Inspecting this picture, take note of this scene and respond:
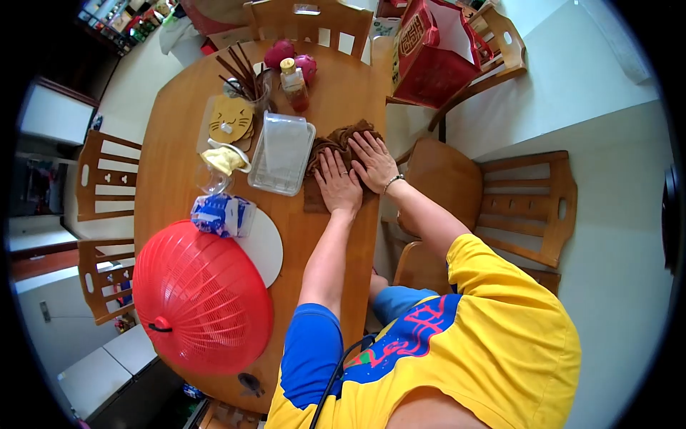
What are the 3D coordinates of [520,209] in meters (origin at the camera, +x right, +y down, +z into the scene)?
(0.730, -0.034, 0.696)

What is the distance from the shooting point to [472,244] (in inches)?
12.50

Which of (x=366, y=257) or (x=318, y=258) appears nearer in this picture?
(x=318, y=258)

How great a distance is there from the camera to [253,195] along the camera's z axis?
1.798 ft

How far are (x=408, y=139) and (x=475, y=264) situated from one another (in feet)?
4.902

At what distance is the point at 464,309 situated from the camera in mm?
242

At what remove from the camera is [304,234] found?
1.813 feet

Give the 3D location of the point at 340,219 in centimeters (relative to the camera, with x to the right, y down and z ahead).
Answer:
(-1.0, 0.2, 47.6)

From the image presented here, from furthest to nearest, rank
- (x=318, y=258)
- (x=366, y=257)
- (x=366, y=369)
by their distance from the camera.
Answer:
(x=366, y=257) → (x=318, y=258) → (x=366, y=369)

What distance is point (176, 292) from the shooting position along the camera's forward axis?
0.355 metres

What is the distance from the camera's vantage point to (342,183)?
525mm

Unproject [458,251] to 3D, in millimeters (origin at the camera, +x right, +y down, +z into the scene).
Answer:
(193, 57, 334)

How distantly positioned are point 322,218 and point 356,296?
229 mm

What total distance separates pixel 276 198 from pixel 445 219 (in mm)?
408

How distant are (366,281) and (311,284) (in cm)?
26.0

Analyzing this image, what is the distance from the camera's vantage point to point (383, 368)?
0.823 ft

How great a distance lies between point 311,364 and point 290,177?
0.424m

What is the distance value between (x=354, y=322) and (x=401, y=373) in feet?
1.237

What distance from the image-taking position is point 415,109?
141.2 cm

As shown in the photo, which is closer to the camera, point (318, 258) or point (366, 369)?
point (366, 369)

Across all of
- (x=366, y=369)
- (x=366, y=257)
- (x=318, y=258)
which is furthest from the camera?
(x=366, y=257)

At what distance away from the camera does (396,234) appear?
132.0cm
